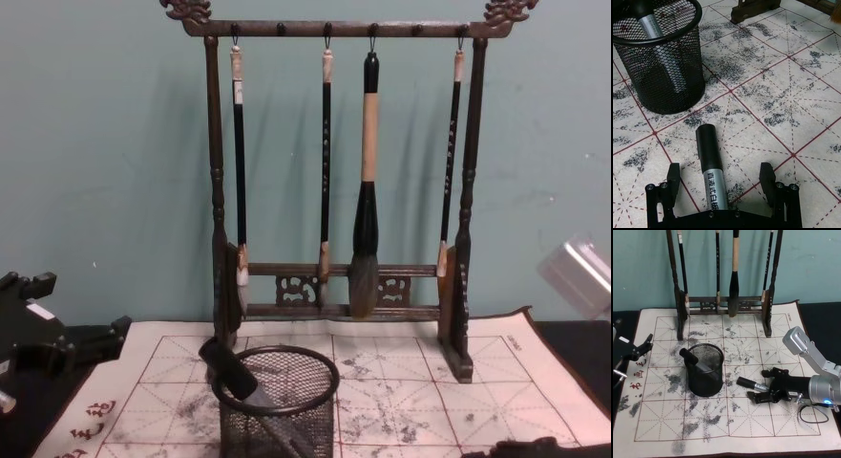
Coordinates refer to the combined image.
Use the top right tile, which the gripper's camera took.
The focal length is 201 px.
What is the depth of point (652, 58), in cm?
16.6
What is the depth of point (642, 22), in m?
0.19
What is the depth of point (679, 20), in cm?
21.9
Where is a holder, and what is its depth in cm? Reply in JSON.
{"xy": [664, 61], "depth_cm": 17.0}
